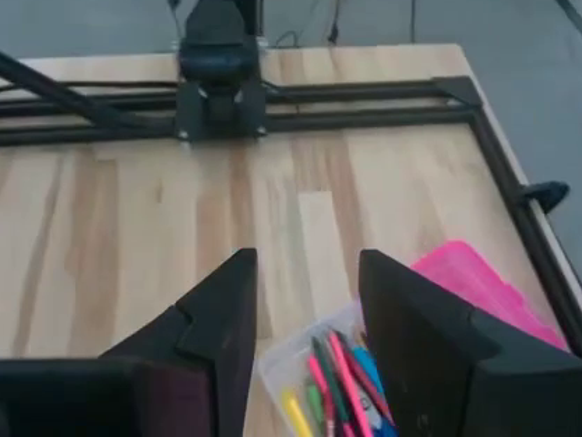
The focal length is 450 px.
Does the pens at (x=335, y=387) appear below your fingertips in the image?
yes
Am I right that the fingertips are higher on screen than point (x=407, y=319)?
yes
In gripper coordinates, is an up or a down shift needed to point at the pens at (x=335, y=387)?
down
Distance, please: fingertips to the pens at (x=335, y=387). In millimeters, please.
380 mm
